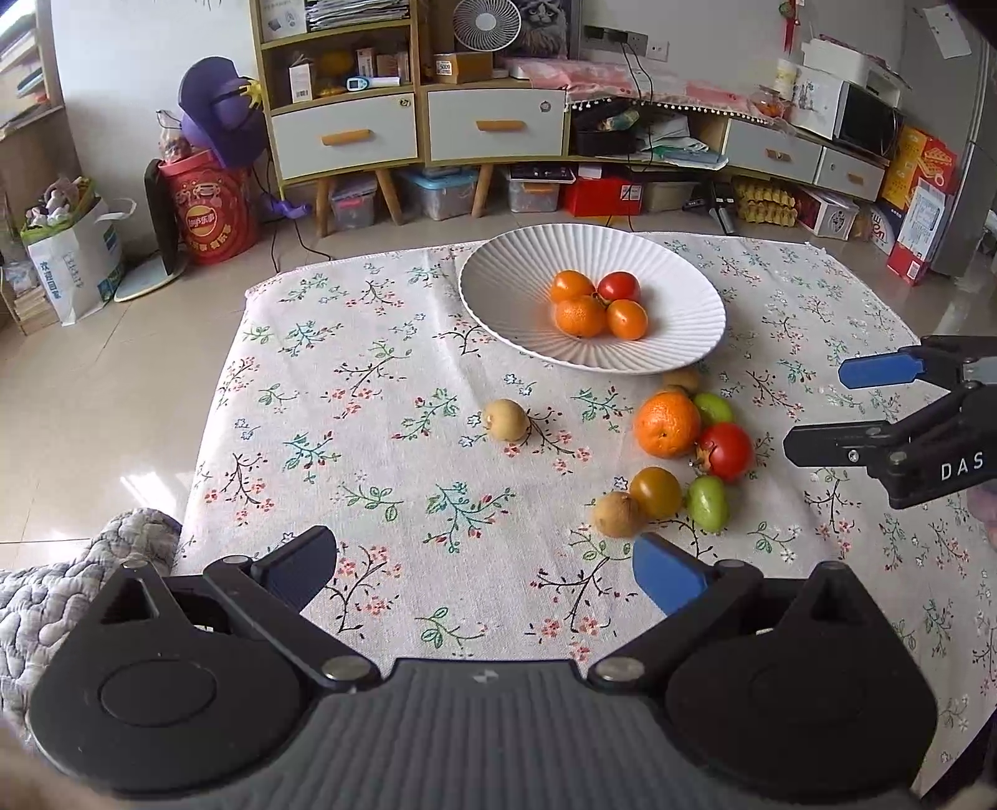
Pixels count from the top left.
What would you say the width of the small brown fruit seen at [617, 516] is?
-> 2.7 cm
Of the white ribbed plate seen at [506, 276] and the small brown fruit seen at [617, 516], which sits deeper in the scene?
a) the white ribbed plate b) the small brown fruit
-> a
